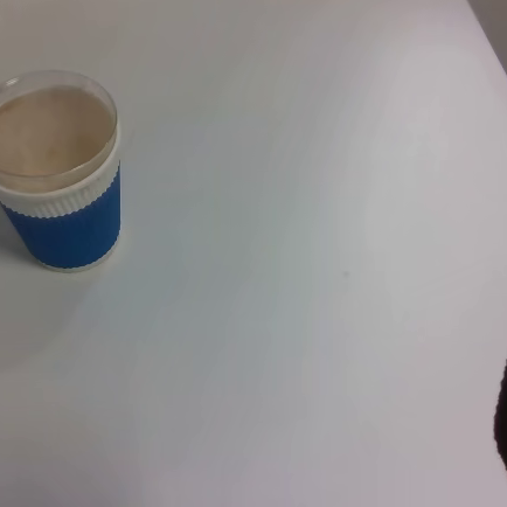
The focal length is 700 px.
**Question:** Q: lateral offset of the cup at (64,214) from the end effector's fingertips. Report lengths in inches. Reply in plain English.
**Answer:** The off-center distance of the cup at (64,214) from the gripper centerline is 2.6 in to the left.

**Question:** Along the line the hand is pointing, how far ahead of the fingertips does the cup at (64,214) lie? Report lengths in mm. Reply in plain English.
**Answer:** Looking down the gripper's axis, the fingertips are behind the cup at (64,214) by 223 mm.

